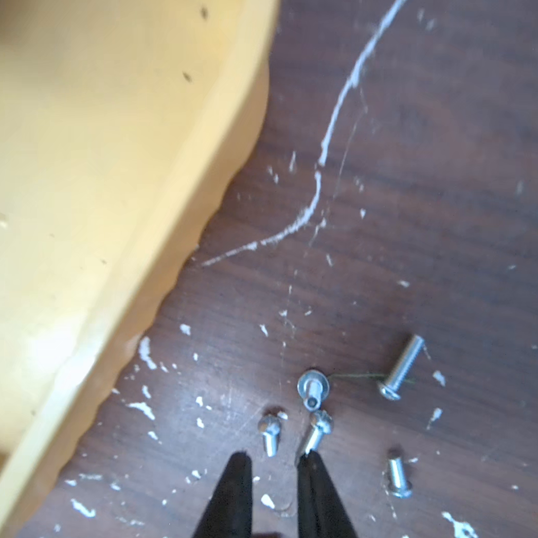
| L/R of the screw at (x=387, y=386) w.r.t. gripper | Right |
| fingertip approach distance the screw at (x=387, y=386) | 33 mm |
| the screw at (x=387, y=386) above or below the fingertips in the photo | Above |
